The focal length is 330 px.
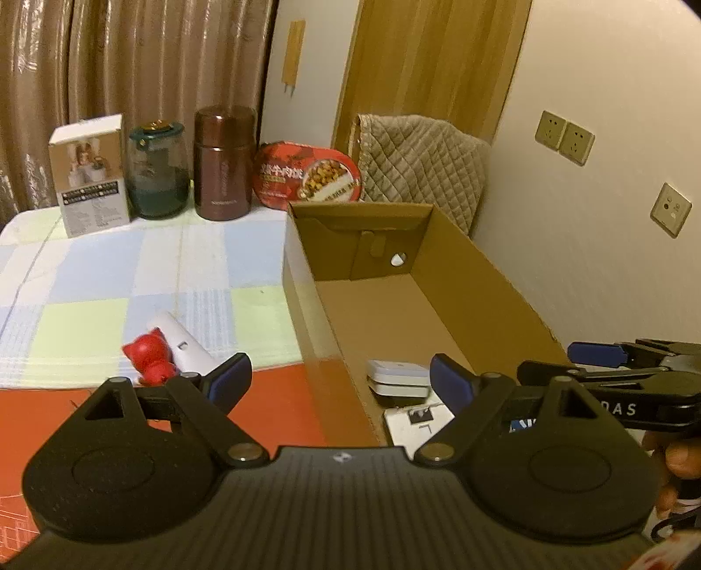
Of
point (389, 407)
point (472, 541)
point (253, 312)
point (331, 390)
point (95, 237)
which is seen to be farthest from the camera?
point (95, 237)

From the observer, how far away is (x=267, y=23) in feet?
3.294

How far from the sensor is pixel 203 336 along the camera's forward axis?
36.6 cm

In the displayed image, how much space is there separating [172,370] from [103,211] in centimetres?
35.4

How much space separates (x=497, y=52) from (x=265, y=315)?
863 mm

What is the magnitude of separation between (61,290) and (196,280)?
0.737 ft

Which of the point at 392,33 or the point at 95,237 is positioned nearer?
the point at 95,237

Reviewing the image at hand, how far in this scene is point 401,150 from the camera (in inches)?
27.25

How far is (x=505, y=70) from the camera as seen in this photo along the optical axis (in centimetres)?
69.3

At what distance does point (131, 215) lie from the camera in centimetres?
50.9

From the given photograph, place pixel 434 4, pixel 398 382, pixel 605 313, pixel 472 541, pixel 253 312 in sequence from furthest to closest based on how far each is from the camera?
pixel 605 313
pixel 434 4
pixel 253 312
pixel 398 382
pixel 472 541

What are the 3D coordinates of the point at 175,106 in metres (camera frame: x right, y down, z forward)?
(-0.701, -0.726, 1.107)

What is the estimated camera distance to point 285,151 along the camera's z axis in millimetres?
568

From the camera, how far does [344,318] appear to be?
430 millimetres

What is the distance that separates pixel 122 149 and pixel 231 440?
0.544m

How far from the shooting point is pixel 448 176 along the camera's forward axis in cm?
77.8

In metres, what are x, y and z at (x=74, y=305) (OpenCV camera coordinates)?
(-0.372, 0.035, 0.341)

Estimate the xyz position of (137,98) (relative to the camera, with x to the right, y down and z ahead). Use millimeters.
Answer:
(-862, -763, 1022)

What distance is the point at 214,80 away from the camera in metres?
1.099

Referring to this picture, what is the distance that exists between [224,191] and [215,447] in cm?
52.9

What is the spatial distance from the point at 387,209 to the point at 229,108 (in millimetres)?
329

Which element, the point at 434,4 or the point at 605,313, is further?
the point at 605,313

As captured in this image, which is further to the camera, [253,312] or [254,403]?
[253,312]
